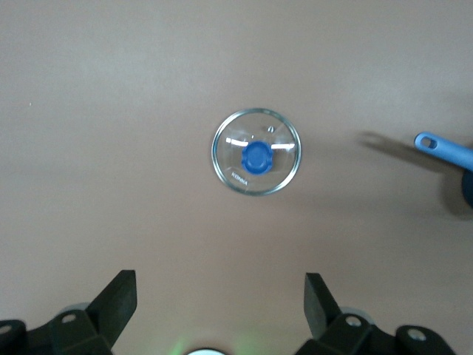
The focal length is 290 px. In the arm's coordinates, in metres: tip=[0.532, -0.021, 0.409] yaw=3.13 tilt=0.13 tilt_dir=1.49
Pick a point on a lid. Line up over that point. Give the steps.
Lid: pixel (256, 143)
Going straight down, the gripper lands at: (235, 167)
Error right in the picture ~ 0.039 m
Error up in the picture ~ 0.050 m
Picture right, in the arm's axes = (cos(yaw), sin(yaw)) = (cos(3.13), sin(3.13)) = (-1.000, 0.012)
Picture up, in the arm's axes = (-sin(yaw), cos(yaw)) = (-0.012, -1.000)
Move = error right * picture right + error up * picture up = 0.039 * (-1.000, 0.012) + 0.050 * (-0.012, -1.000) = (-0.040, -0.050) m
Target = tip + move = (0.532, -0.021) + (-0.040, -0.050) = (0.492, -0.071) m
Distance to move = sqrt((-0.040)**2 + (-0.050)**2) = 0.064 m
Already lined up (within 0.02 m)? 0.064 >= 0.02, so no
